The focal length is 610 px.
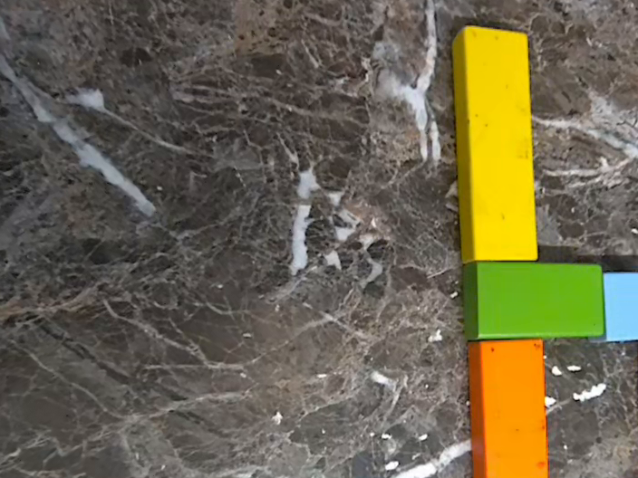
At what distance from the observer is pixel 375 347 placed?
244 millimetres

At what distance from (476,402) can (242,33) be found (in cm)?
16.3

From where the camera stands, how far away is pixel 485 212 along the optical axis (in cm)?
24.5

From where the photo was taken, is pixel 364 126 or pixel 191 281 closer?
pixel 191 281

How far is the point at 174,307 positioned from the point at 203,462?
0.054m

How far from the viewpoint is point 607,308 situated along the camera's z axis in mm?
248

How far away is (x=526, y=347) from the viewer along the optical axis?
239 millimetres

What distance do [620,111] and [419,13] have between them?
10.4 cm

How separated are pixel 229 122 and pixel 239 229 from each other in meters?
0.038

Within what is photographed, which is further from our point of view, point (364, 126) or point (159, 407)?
point (364, 126)

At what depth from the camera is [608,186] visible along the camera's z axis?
0.274 m

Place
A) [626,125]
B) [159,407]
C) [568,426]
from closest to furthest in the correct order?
[159,407] < [568,426] < [626,125]

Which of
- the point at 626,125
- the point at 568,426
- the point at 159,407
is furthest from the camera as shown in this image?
the point at 626,125

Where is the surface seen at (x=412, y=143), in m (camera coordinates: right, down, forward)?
(0.041, -0.036, 0.260)

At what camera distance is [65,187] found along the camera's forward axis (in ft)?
0.774

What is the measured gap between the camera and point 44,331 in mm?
227

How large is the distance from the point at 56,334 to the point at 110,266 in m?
0.028

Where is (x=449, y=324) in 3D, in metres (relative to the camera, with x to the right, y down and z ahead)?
(0.055, 0.034, 0.250)

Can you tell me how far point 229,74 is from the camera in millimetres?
252

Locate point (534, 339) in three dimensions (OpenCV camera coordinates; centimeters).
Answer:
(9.0, 3.9, 24.1)

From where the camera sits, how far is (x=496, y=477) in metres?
0.228

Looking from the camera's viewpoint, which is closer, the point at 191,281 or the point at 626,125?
the point at 191,281

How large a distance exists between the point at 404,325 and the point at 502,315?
0.040 m
